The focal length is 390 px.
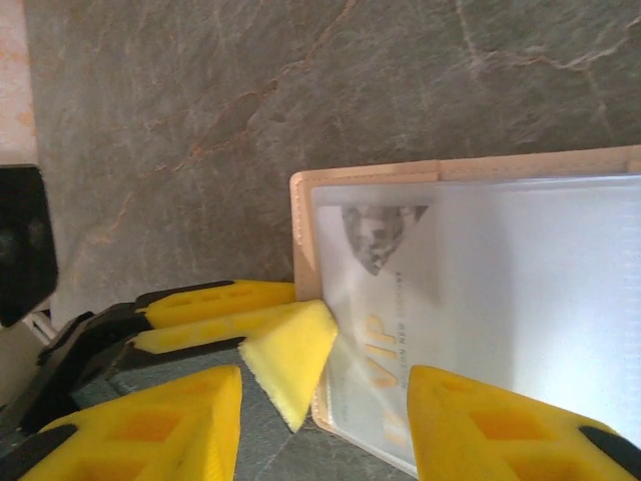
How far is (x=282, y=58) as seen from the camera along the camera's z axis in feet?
0.52

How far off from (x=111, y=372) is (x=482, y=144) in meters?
0.12

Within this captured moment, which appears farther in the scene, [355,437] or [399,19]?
[355,437]

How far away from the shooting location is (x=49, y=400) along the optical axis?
105mm

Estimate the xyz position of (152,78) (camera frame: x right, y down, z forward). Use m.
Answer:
(-0.104, -0.096, 0.235)

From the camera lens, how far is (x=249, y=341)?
11.3 centimetres

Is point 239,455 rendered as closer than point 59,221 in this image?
Yes

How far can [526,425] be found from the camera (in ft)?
0.22

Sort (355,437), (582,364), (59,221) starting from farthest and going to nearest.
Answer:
(59,221) > (355,437) > (582,364)

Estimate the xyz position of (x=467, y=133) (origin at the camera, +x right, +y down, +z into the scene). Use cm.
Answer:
(4.1, -3.0, 11.2)

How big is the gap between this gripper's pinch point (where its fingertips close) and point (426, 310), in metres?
0.04

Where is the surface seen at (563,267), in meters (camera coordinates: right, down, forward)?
(0.056, 0.007, 0.092)

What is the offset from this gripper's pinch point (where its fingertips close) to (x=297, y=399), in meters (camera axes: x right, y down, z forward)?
(-0.008, 0.014, 0.026)

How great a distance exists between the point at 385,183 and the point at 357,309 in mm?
43

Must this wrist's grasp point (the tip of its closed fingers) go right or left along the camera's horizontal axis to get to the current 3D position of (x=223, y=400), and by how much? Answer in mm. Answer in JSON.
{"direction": "left", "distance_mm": 21}

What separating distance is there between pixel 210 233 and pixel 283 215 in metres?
0.06

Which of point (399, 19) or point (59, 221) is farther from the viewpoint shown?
point (59, 221)

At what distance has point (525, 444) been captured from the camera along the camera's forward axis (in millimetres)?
60

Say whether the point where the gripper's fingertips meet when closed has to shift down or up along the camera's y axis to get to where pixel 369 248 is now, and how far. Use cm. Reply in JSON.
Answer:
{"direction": "up", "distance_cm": 3.2}

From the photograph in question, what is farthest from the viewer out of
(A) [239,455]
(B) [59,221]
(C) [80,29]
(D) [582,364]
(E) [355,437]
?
(B) [59,221]

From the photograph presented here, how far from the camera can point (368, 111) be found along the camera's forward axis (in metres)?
0.13

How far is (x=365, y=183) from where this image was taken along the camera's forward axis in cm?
12.6

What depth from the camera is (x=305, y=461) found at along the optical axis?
17.3 cm

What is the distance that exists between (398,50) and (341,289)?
0.263 ft

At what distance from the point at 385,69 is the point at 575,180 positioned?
6.9 cm

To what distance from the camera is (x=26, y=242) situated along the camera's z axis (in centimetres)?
12.1

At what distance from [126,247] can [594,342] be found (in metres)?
0.28
